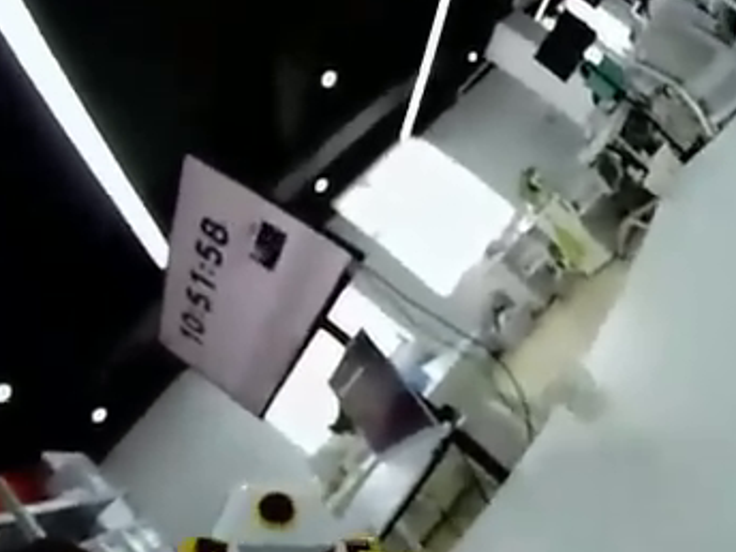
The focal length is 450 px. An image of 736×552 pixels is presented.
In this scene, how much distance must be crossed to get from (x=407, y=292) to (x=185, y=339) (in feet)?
13.426

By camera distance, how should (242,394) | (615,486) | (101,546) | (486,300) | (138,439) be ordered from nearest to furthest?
(615,486), (242,394), (101,546), (138,439), (486,300)

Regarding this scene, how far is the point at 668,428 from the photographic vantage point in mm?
384

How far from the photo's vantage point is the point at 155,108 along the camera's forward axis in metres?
2.531

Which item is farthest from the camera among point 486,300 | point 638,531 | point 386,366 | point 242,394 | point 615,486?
point 486,300

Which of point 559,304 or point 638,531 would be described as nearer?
point 638,531

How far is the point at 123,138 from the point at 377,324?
10.574 feet

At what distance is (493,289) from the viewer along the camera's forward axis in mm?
5013

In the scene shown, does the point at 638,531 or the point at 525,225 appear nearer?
the point at 638,531

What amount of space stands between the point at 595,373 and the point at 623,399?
0.478 ft

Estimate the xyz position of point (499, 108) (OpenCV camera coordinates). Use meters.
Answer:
(1.853, -2.326, 5.771)

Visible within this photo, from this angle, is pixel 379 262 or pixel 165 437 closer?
pixel 165 437

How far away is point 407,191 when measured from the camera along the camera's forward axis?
17.820ft

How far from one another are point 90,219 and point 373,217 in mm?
3317

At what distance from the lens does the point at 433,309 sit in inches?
194.75

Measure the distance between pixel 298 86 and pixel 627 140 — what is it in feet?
9.089

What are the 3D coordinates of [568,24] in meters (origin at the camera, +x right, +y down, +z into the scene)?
(1.720, -2.113, 3.079)

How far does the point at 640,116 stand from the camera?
3.250 m

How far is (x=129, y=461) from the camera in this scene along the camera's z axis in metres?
3.835

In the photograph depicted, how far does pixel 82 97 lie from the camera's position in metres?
1.519

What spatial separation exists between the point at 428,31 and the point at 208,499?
5112 mm

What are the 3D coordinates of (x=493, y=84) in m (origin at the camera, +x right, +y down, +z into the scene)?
(1.845, -2.743, 5.901)

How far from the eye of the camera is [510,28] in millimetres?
5184
